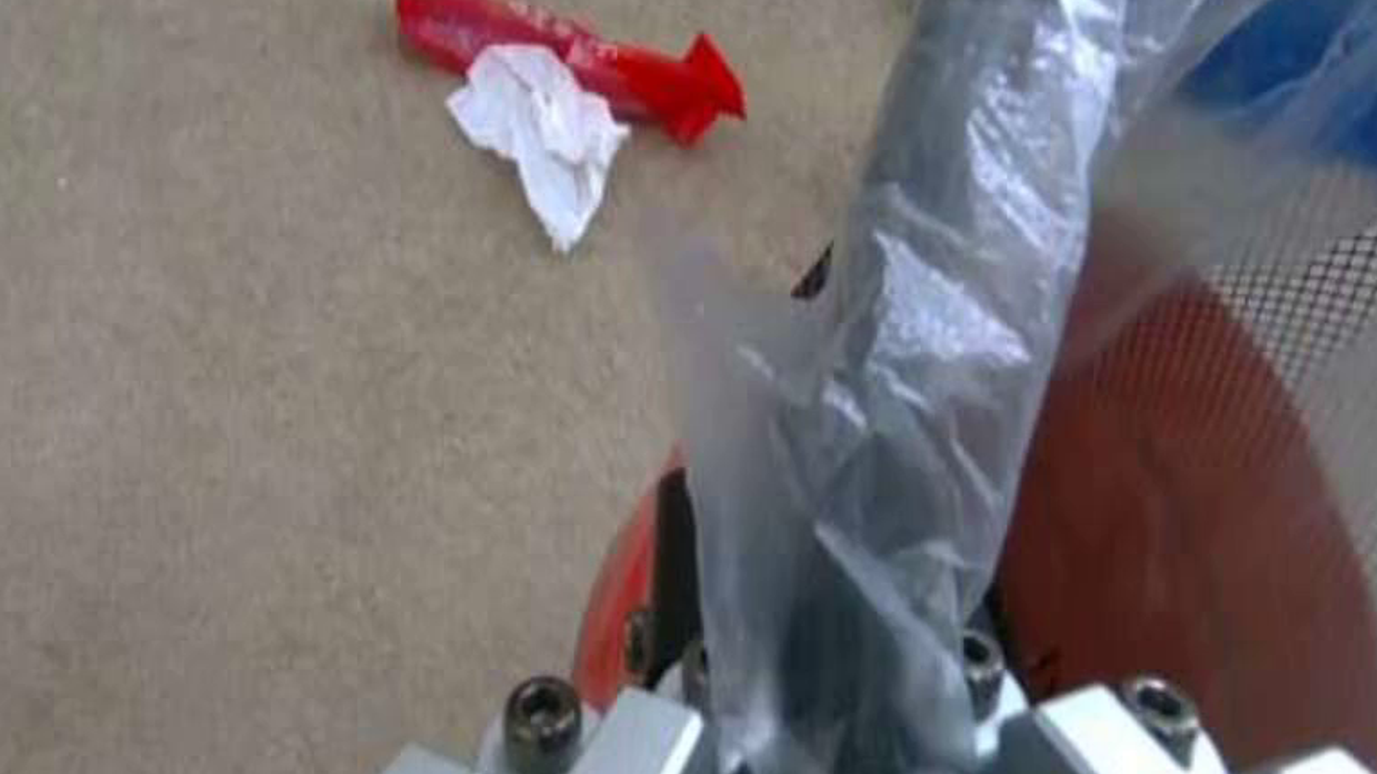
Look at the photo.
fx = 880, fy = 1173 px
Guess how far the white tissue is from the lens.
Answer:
560 millimeters
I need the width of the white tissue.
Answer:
66 millimeters
